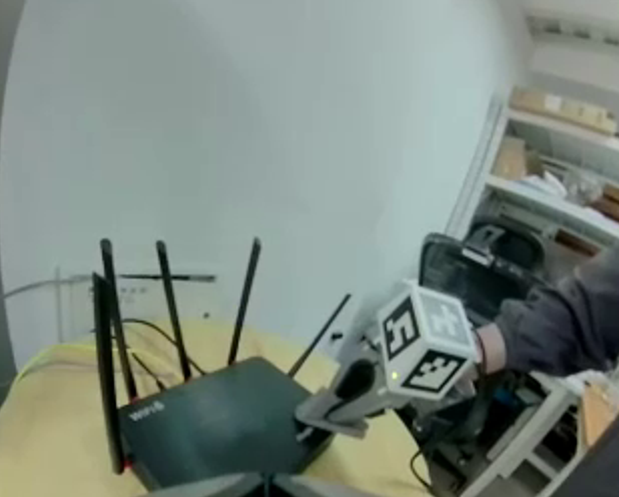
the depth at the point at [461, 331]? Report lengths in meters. approximately 0.267 m
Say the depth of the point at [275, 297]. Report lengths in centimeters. approximately 74.9 cm
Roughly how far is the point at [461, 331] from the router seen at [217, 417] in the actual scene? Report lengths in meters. approximately 0.273 m
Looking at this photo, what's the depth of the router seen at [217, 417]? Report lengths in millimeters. approximately 290 mm
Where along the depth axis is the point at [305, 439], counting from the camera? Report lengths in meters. approximately 0.302 m
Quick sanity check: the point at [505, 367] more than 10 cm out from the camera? yes
